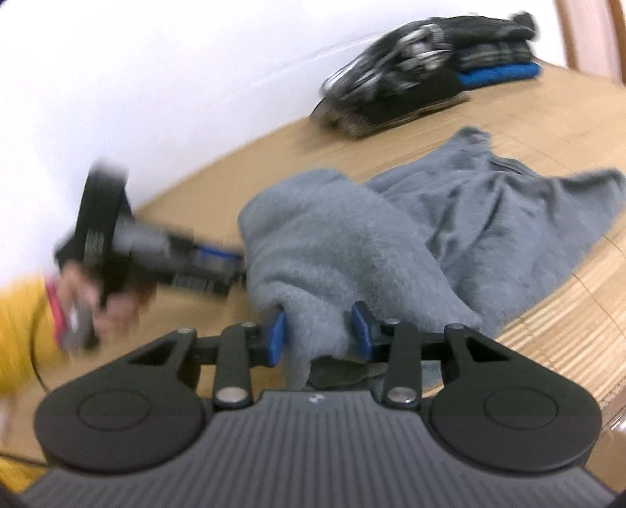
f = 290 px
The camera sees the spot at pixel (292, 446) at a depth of 44 millimeters.
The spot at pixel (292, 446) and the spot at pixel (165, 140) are 877 millimeters apart.
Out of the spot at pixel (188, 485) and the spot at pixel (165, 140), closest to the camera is the spot at pixel (188, 485).
